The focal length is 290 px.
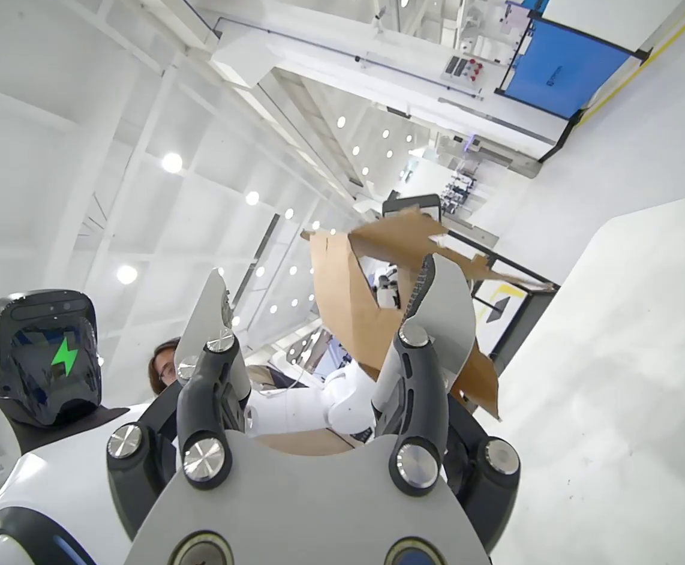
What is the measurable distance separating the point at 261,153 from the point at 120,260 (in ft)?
7.221

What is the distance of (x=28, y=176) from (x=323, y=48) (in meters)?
2.967

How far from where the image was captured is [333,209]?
5.892 metres

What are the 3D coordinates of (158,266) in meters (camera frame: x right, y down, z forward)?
(-2.216, -0.172, 3.317)

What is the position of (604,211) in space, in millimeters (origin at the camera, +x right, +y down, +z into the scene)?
(1679, -451, 1887)

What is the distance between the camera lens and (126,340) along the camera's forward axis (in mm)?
3344

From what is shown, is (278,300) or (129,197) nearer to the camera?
(129,197)

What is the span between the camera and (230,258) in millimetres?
4243

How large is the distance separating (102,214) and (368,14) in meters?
4.373

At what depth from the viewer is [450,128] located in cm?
341.9

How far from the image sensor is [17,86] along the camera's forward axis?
1752mm

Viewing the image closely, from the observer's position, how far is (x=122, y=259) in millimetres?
2922

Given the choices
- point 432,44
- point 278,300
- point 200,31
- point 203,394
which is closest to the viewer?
point 203,394

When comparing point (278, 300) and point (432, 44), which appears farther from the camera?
point (278, 300)

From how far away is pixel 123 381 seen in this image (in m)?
3.517

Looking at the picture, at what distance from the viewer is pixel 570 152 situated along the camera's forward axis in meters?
3.082

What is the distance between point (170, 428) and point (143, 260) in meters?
3.770

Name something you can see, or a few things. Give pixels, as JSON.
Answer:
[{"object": "carton", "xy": [348, 299]}]
